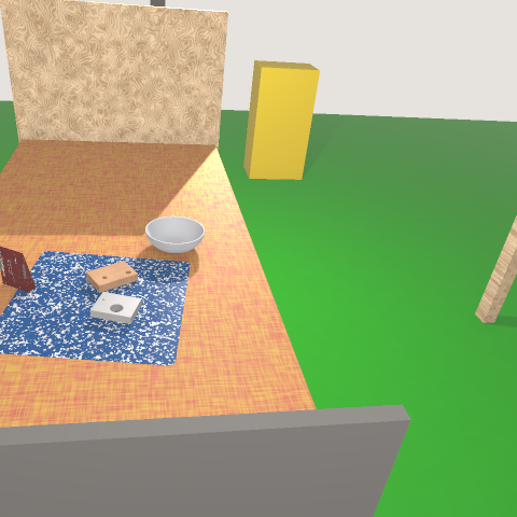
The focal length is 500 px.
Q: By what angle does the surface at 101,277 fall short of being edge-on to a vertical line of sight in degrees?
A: 89 deg
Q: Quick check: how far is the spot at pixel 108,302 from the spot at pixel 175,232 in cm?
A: 30 cm
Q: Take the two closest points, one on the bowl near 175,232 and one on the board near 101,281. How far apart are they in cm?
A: 8 cm
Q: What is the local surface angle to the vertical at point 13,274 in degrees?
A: 0 deg
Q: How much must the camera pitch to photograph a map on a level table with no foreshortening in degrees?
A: 60 deg
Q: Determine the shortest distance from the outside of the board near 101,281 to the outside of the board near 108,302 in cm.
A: 2 cm
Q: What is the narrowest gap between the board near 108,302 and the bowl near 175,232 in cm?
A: 17 cm
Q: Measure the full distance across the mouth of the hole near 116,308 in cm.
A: 2 cm
